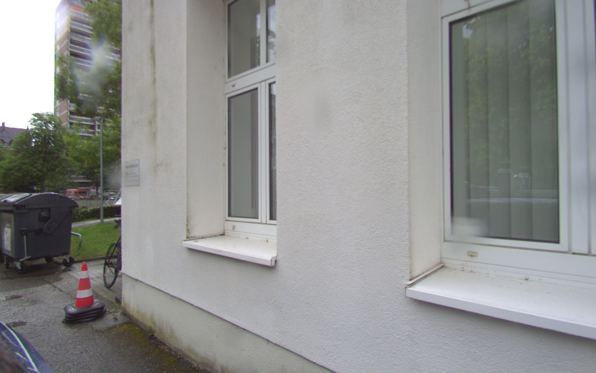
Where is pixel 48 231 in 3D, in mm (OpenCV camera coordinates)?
(-4636, 805, 6016)

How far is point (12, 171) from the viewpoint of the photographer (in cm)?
4301

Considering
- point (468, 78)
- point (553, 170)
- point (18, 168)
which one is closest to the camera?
point (468, 78)

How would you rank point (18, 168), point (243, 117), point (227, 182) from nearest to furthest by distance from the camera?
point (227, 182), point (243, 117), point (18, 168)

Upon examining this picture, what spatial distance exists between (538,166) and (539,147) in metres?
0.10

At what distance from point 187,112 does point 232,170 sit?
65cm

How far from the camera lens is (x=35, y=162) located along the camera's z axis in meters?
46.6

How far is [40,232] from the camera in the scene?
5959 millimetres

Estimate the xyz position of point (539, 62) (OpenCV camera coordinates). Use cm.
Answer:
(137, -68, 193)

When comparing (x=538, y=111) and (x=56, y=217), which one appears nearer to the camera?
(x=538, y=111)

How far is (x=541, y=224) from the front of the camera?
1.94 metres

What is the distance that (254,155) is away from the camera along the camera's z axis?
138 inches

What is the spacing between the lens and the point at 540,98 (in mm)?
1937

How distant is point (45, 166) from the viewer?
43.9 meters

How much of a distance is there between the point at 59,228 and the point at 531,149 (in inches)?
290

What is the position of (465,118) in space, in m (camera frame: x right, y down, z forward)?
(0.81, -0.32, 1.65)

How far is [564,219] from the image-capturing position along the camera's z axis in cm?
189

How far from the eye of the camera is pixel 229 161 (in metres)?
3.11

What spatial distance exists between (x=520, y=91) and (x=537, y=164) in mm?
420

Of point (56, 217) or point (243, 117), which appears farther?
point (56, 217)

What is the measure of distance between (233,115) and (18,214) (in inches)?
204

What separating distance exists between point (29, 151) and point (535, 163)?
6128 cm
